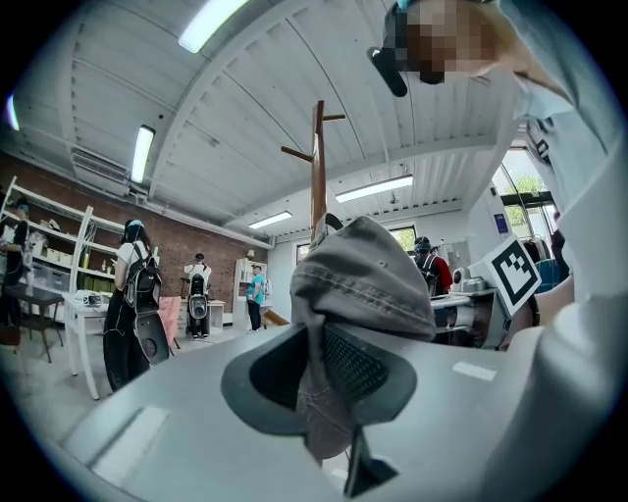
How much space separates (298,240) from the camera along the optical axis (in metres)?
4.546

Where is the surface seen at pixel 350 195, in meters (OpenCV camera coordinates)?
(0.570, -0.846, 2.172)

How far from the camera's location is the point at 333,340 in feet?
0.283

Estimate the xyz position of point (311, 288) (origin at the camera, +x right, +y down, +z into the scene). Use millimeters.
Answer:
(-2, 28, 105)

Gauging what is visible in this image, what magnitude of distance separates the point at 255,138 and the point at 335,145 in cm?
105.0

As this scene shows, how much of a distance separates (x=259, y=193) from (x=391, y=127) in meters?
2.467

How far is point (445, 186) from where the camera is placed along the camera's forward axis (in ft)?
7.350

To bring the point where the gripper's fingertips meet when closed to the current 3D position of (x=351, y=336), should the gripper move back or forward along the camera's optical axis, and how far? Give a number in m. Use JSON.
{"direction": "back", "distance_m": 0.034}

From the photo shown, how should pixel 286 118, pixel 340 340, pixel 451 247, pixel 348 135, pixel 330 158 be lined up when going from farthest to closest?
pixel 451 247, pixel 330 158, pixel 348 135, pixel 286 118, pixel 340 340

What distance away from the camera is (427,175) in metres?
2.070

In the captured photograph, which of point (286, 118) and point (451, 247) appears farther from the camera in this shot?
point (451, 247)

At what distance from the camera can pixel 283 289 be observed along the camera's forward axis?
4498mm

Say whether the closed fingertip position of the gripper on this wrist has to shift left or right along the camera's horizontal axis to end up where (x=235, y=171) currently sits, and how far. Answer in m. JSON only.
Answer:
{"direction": "left", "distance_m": 1.299}

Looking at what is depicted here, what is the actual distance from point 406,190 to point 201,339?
16.463 ft

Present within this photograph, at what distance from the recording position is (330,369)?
0.088 meters

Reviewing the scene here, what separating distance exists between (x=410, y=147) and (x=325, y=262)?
7.998ft

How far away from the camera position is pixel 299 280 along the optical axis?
4.24 inches

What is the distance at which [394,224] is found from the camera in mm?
3377

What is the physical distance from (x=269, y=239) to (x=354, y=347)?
5126 mm

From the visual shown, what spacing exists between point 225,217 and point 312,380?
424.2cm

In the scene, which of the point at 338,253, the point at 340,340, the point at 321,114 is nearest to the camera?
the point at 340,340

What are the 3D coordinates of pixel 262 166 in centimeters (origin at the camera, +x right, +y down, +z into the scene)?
(-80.2, -131.6, 206.2)

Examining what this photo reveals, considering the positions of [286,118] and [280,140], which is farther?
[280,140]

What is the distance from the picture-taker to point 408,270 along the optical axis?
106 mm

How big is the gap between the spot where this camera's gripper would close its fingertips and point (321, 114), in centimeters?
46.0

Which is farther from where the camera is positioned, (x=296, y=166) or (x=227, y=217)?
(x=227, y=217)

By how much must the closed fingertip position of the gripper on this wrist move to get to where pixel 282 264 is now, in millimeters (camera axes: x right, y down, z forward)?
(-1030, 401, 4575)
